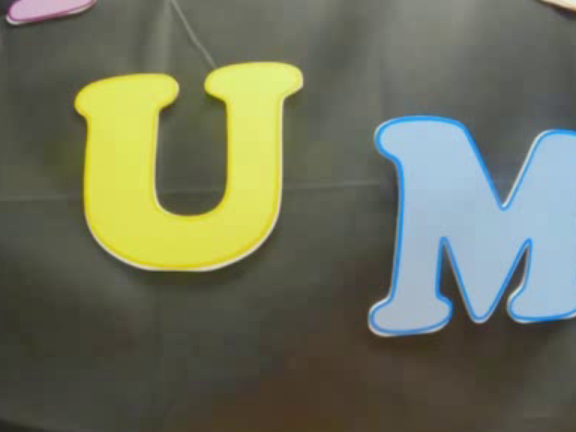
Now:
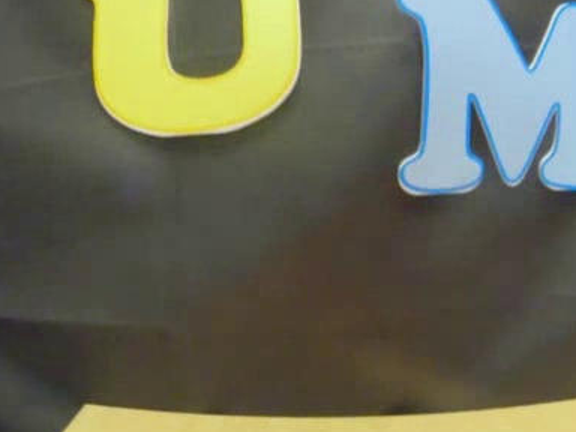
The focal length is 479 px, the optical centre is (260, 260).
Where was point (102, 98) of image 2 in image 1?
[91, 225]
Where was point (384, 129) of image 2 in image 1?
[357, 273]
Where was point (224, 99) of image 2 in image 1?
[206, 238]
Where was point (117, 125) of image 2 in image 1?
[105, 253]
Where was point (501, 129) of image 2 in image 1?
[471, 270]
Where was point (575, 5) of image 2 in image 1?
[554, 132]
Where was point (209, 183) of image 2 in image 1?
[188, 314]
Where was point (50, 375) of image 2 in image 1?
out of view
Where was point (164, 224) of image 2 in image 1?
[144, 349]
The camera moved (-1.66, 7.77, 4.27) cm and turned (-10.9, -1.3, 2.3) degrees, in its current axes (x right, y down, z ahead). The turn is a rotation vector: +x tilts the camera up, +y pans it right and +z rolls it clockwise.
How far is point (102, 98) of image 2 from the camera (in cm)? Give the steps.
Same point in image 1: (91, 225)
Lens distortion: too large to triangulate
Depth by eye ≈ 60.4 cm
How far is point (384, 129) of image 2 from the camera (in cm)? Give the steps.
Same point in image 1: (357, 273)
Lens distortion: too large to triangulate
Depth by eye ≈ 58.3 cm
